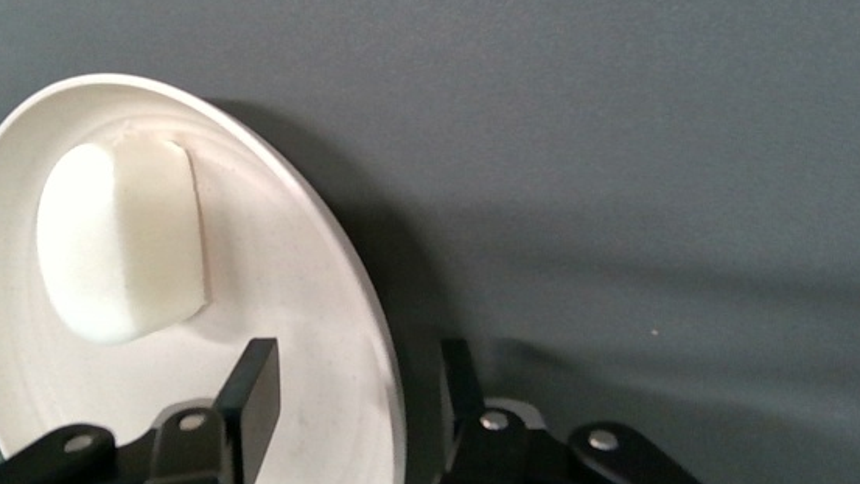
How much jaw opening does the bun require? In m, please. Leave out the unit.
0.049
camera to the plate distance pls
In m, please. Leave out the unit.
0.178
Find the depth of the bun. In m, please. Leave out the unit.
0.171
